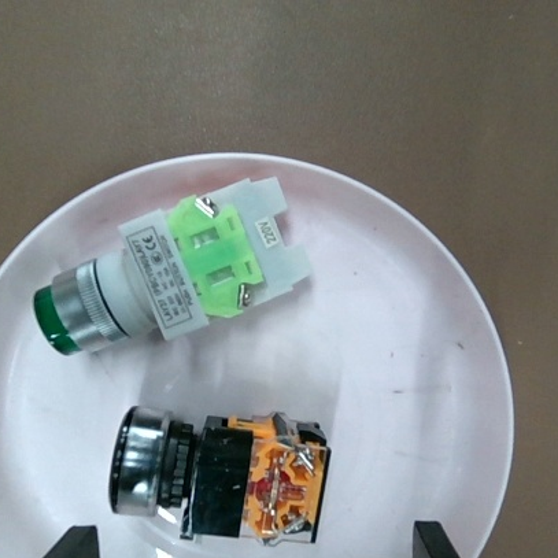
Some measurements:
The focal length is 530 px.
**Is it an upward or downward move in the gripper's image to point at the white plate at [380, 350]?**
up

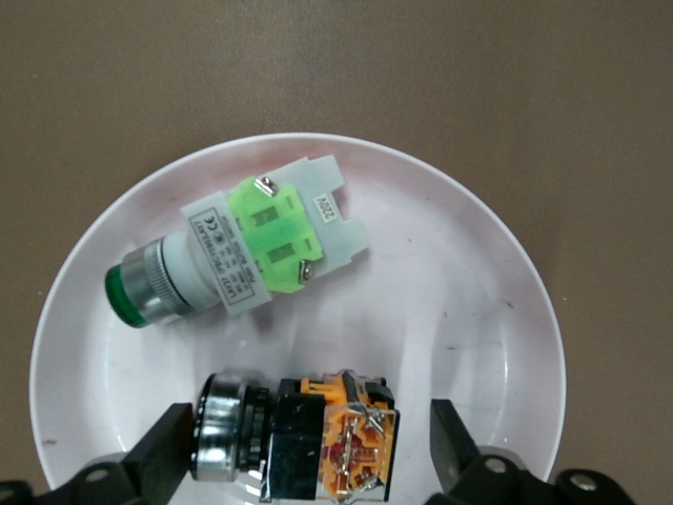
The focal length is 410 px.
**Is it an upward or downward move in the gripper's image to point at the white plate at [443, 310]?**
up

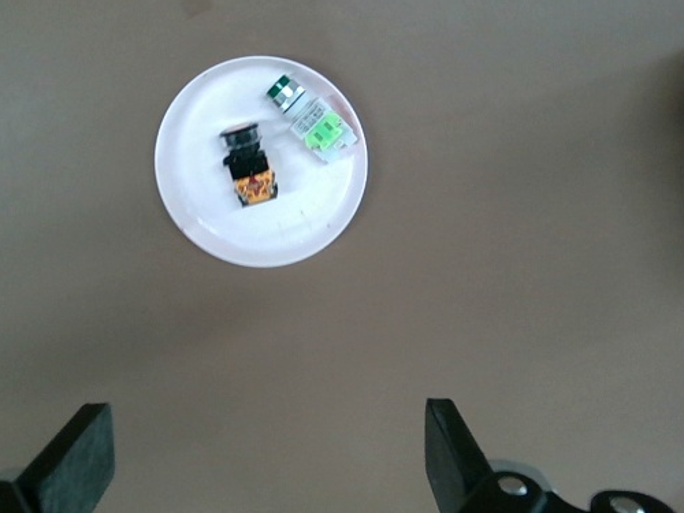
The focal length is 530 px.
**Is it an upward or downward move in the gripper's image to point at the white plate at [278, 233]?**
up

